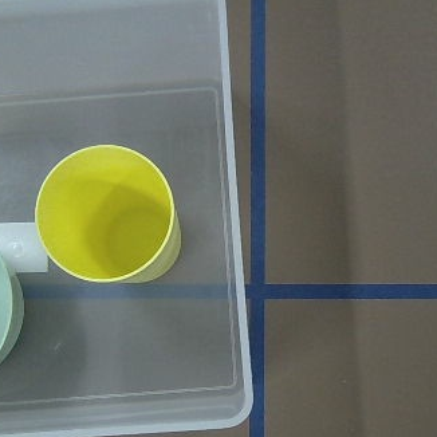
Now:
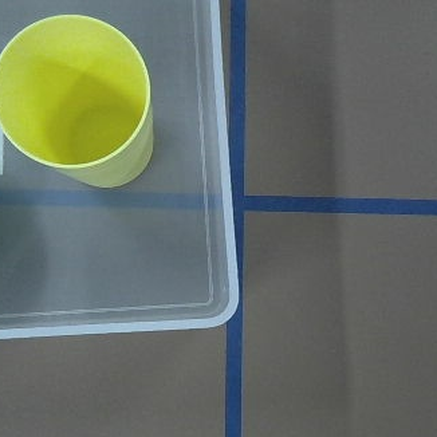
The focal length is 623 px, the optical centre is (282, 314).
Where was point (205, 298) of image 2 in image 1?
[230, 381]
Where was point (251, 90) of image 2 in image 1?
[270, 187]
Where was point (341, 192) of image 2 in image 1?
[355, 279]
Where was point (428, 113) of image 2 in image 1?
out of view
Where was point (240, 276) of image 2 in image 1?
[262, 361]
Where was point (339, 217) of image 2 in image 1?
[354, 303]
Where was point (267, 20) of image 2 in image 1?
[284, 122]
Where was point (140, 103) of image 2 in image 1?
[166, 212]
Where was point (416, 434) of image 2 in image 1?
out of view
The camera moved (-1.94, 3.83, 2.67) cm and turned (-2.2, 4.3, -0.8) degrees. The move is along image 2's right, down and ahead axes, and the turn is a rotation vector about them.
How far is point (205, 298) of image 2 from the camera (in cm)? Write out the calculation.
Same point in image 1: (230, 381)
Lens distortion: small
Without the rotation = (230, 381) rotated by (2.2, -4.3, 0.8) degrees = (182, 356)
Disparity in y = 356 − 298 = 58 px
Pixels from centre = 356 − 314 = 42 px
Depth = (focal length × move down − pixels from centre × move ahead) ÷ disparity = (623 × 3.83 − 42 × 2.67) ÷ 58 = (2386.09 − 112.14) ÷ 58 = 2273.95 ÷ 58 = 39.2 cm
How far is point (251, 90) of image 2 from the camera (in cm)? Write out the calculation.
Same point in image 1: (270, 187)
Lens distortion: small
Without the rotation = (270, 187) rotated by (2.2, -4.3, 0.8) degrees = (225, 161)
Disparity in y = 161 − 90 = 71 px
Pixels from centre = 161 − 314 = -153 px
Depth = (focal length × move down − pixels from centre × move ahead) ÷ disparity = (623 × 3.83 − (-153) × 2.67) ÷ 71 = (2386.09 − (-408.51)) ÷ 71 = 2794.6 ÷ 71 = 39.4 cm
